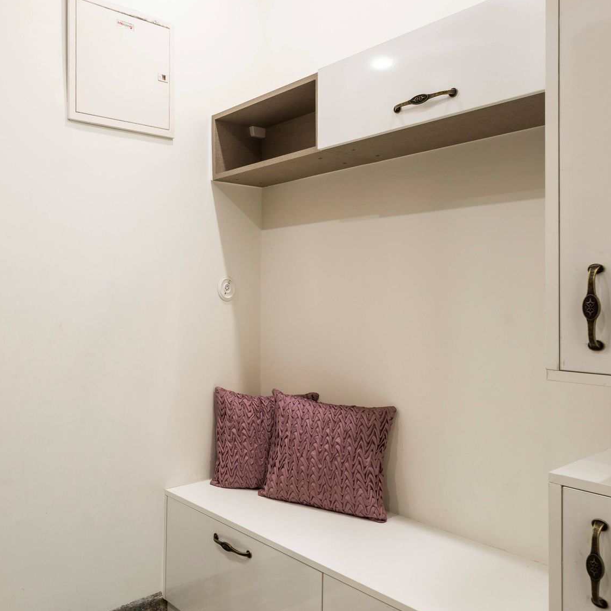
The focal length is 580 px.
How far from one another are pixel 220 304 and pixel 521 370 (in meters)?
1.18

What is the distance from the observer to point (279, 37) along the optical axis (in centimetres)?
239

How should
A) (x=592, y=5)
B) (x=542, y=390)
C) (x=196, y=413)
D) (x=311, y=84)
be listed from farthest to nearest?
(x=196, y=413), (x=311, y=84), (x=542, y=390), (x=592, y=5)

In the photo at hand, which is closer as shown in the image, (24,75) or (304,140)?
(24,75)

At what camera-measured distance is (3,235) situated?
1.75m

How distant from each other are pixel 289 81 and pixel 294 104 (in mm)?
304

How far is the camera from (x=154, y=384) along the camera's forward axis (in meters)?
2.11

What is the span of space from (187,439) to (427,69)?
1.53 metres

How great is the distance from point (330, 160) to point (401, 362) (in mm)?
725

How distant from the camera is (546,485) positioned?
1.59 metres

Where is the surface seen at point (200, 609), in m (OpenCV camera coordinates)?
(-0.36, 1.03, 1.97)

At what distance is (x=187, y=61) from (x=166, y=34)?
126 millimetres

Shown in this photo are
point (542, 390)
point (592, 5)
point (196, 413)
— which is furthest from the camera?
point (196, 413)

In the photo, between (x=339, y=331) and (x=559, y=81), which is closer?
(x=559, y=81)

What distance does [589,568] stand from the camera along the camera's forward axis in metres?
1.00

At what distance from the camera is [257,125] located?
236 centimetres

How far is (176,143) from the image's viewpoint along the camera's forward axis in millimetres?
2163

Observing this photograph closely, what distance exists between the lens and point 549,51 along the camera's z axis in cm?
105

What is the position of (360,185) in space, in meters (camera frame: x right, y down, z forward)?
(0.19, -0.43, 2.08)

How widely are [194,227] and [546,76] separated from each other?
4.79 feet

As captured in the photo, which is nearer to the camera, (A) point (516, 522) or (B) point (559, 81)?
(B) point (559, 81)

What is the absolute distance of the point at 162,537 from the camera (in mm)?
2147

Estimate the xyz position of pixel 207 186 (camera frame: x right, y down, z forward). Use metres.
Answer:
(-0.39, -0.47, 2.27)
